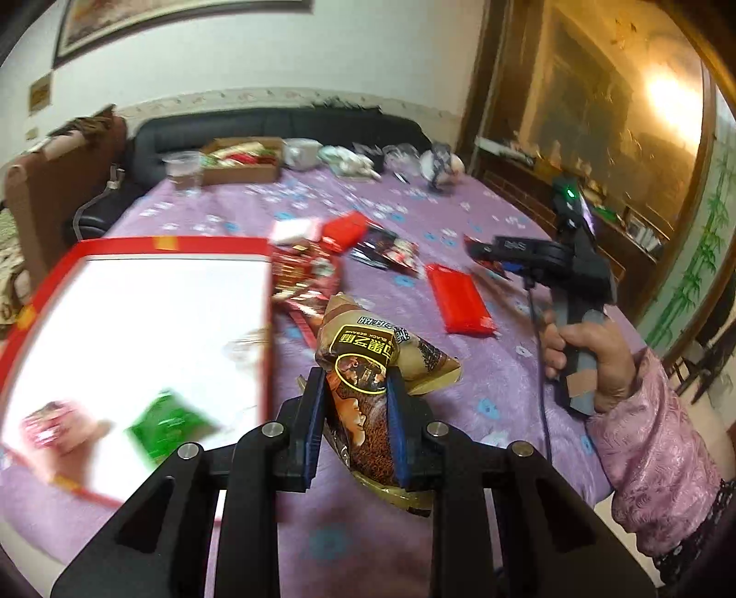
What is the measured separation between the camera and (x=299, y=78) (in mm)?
1303

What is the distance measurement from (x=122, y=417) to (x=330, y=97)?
1864mm

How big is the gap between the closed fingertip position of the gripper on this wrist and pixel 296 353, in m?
0.097

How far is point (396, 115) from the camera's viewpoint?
1.556 metres

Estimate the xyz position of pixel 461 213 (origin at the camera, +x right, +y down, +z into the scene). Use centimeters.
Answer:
(22.0, -18.1, 53.2)

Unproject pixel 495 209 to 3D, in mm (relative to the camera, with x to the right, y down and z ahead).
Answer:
(337, -222, 592)

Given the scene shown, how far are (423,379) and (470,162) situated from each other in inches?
70.64

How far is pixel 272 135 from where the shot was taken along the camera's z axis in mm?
1291

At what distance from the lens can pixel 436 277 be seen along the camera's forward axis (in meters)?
0.314

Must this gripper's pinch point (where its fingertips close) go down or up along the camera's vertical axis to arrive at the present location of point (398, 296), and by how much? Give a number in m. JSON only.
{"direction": "up", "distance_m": 0.040}

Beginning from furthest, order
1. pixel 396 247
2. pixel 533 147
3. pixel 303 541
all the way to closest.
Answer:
pixel 533 147 → pixel 396 247 → pixel 303 541

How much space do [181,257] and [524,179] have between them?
138.7 cm

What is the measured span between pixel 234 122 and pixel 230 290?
145.3 centimetres

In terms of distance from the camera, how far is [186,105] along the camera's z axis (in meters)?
1.185

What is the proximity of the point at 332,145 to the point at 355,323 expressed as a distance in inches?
60.94

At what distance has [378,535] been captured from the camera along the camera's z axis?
11.9 centimetres

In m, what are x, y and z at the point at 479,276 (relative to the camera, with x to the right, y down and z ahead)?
(0.168, -0.034, 0.353)

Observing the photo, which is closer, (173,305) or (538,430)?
(538,430)

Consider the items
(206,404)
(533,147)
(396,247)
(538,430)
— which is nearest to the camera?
(206,404)

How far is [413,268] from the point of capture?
328 mm

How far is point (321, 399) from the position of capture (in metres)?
0.098

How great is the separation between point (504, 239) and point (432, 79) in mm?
1933

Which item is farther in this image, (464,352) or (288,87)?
(288,87)

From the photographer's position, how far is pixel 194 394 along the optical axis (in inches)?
6.50

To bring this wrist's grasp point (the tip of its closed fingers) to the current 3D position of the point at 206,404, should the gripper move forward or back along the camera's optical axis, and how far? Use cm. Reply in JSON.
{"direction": "forward", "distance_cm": 3.1}

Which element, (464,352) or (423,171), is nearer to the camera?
(464,352)

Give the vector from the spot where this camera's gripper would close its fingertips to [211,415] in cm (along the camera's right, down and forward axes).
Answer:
(-9.2, 3.9, 2.7)
